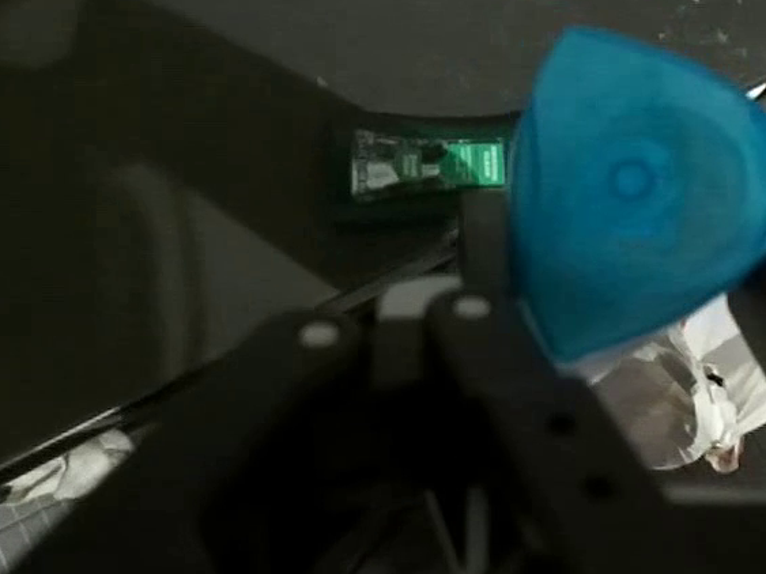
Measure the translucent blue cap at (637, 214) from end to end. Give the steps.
Actual size ~ 4.9 cm
Opposite edges: (588, 354), (691, 63)
Size in pixels = sqrt((691 - 588)**2 + (354 - 63)**2) = 309 px
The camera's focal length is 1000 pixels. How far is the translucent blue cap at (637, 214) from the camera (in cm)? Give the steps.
Distance = focal length * actual size / size in pixels = 1000 * 4.9 / 309 = 15.9 cm
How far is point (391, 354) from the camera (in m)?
0.123
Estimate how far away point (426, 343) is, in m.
0.124
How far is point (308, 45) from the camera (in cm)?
46.0
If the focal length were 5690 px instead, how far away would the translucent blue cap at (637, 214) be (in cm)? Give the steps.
Distance = focal length * actual size / size in pixels = 5690 * 4.9 / 309 = 90.2 cm
